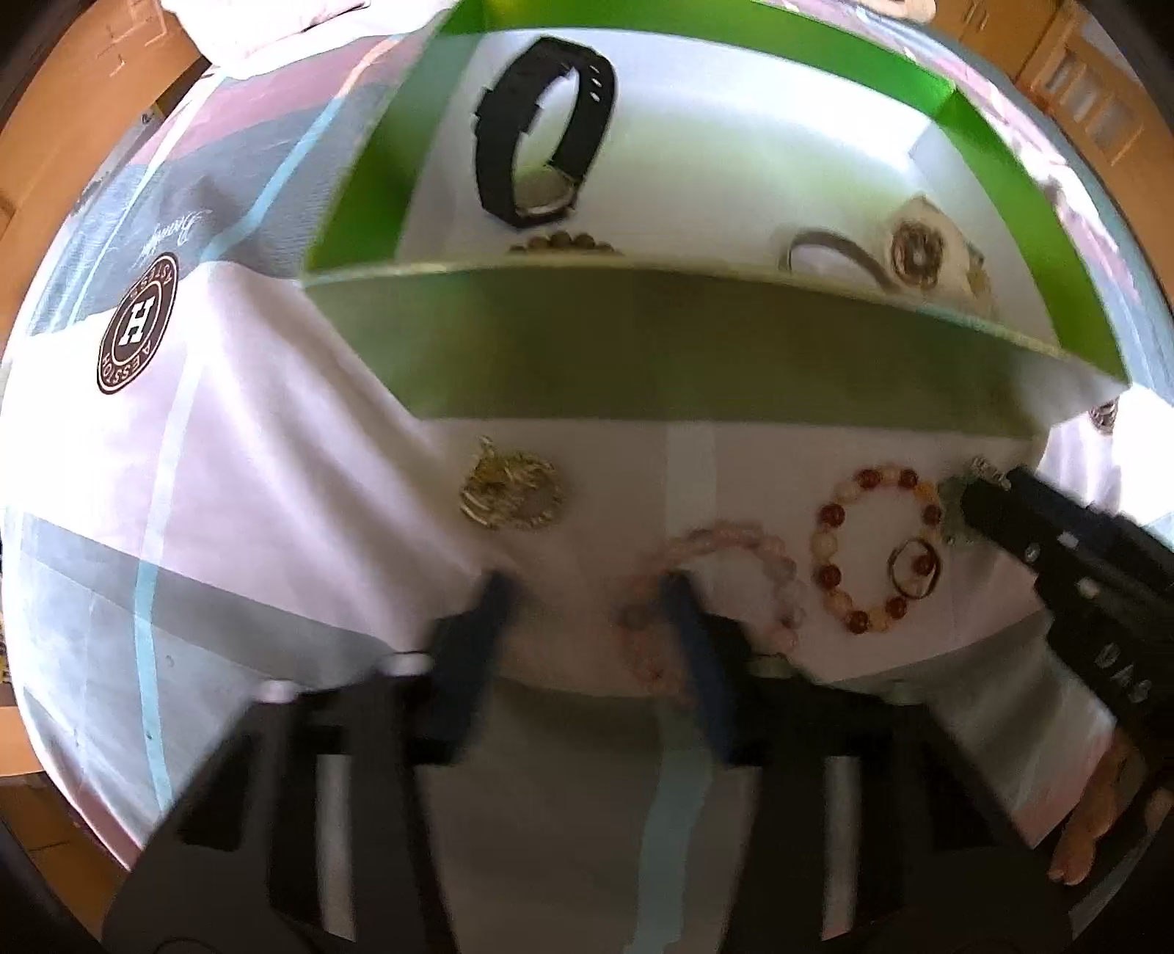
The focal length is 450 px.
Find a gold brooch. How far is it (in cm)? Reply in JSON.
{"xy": [515, 492], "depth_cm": 12.3}
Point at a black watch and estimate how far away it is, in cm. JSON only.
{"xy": [544, 197], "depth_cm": 14.8}
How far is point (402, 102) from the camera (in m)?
0.08
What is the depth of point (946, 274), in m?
0.12
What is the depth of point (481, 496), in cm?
11.9
